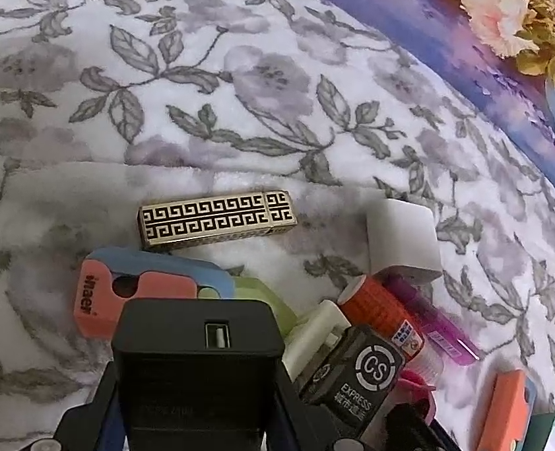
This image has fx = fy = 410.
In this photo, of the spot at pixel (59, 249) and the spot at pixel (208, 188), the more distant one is the spot at pixel (208, 188).
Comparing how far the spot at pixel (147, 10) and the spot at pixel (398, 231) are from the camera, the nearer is the spot at pixel (398, 231).
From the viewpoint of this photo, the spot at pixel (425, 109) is 33.3 centimeters away.
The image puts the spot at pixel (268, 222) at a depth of 20.8 centimeters.
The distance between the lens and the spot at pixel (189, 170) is 20.6 centimeters.
